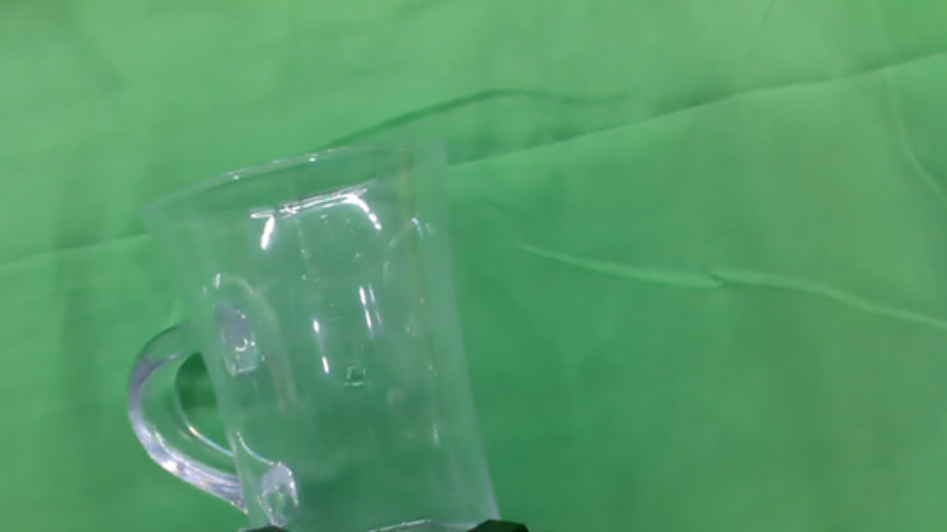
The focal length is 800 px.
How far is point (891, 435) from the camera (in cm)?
26.0
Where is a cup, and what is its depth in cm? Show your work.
Position in the image: (304, 240)
Edge pixels: (129, 390), (459, 341)
Apparent span = sqrt((459 - 129)^2 + (390 - 341)^2) = 334 px
Actual span: about 11.0 cm
Distance from the camera = focal length * actual span / apparent span = 800 * 11.0 / 334 = 26.3 cm
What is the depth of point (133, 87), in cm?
27.7
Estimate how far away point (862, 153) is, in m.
0.262
